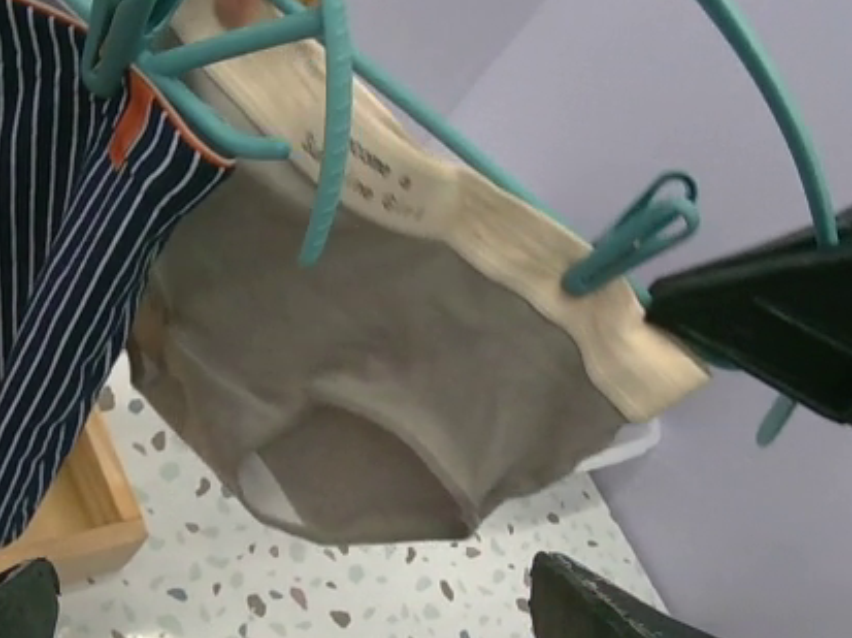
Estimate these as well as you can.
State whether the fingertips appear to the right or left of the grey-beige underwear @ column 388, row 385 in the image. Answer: left
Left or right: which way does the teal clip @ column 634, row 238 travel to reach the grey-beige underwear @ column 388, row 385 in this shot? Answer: left
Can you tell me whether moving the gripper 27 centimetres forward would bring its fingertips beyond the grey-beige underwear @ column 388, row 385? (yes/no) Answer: yes
